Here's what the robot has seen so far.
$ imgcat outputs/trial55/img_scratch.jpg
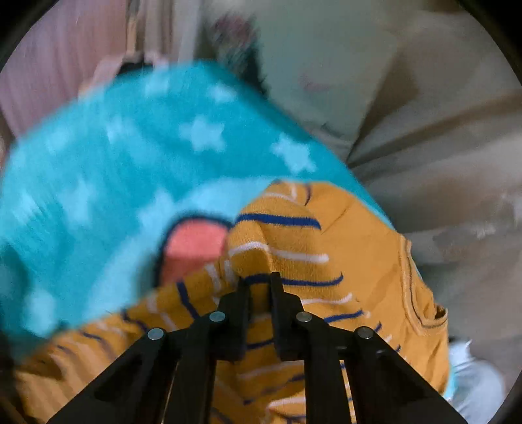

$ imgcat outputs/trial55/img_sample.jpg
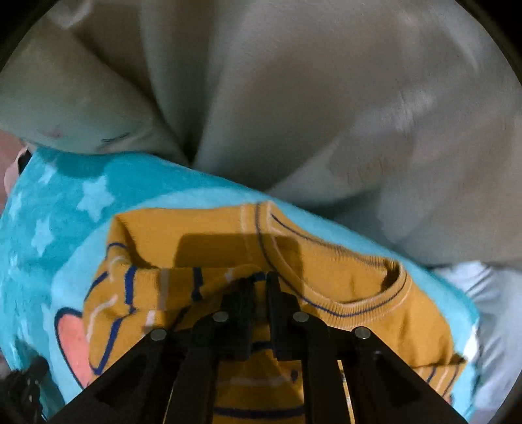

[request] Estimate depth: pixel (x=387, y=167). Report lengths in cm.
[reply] I'd estimate 11.6 cm.
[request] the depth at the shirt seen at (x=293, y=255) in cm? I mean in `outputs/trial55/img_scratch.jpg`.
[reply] The shirt seen at (x=293, y=255) sits about 13.0 cm away.
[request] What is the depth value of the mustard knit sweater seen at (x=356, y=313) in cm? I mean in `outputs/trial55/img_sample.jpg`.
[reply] The depth is 11.4 cm.
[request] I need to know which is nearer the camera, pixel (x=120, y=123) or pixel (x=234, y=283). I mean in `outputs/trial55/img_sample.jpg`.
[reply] Closer: pixel (x=234, y=283)
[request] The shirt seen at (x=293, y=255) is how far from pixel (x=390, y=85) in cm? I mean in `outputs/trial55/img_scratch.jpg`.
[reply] Straight line: 22.9 cm.
